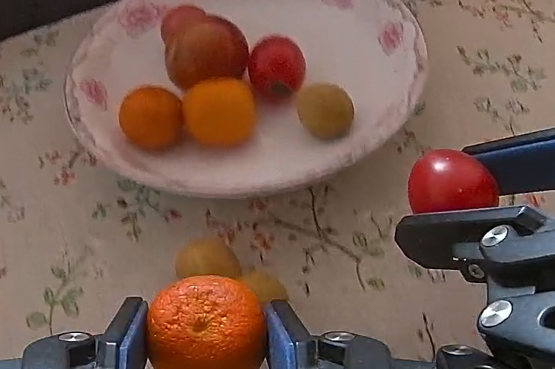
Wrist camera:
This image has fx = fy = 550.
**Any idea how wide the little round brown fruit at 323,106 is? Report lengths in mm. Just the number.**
26

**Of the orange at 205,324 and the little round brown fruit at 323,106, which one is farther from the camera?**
little round brown fruit

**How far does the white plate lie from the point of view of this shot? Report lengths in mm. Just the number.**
288

